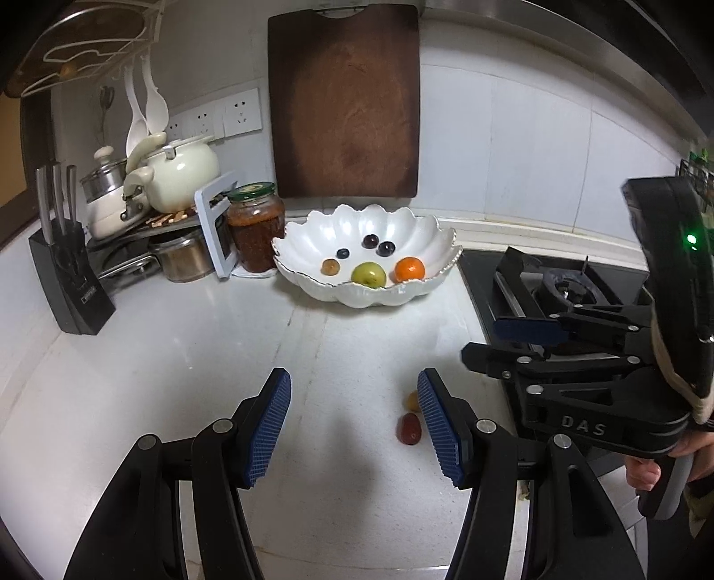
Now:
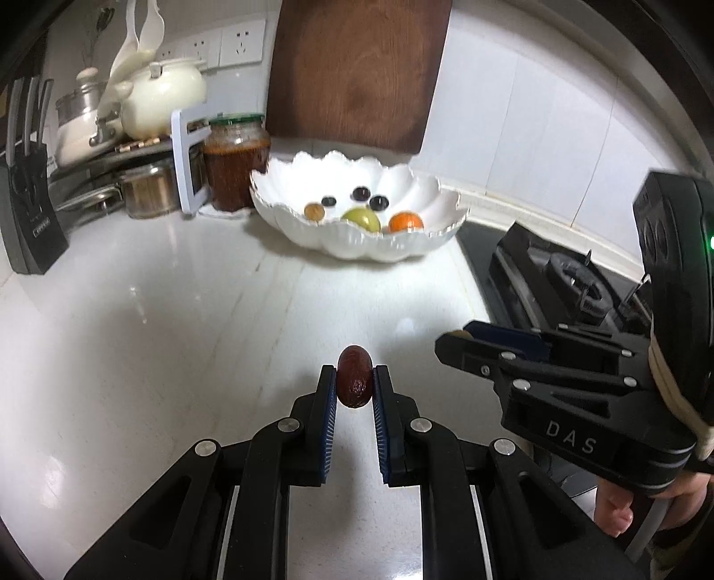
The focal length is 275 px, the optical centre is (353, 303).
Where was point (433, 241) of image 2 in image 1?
[431, 283]
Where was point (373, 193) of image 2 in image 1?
[380, 239]
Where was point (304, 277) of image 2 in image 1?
[328, 326]
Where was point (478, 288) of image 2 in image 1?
[477, 315]
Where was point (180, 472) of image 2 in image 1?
on the gripper
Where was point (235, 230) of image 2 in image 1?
[265, 288]
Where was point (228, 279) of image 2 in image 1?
[266, 334]
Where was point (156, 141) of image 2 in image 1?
[184, 216]
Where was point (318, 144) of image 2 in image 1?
[327, 200]
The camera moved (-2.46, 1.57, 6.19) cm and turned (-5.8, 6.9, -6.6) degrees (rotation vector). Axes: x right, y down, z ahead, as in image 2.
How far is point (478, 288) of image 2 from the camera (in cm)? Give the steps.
In image 1: (477, 315)
Lens distortion: too large to triangulate
Estimated depth ≈ 30.8 cm
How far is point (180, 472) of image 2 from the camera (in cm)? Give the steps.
In image 1: it moves with the camera, so can't triangulate
Estimated depth ≈ 5.0 cm
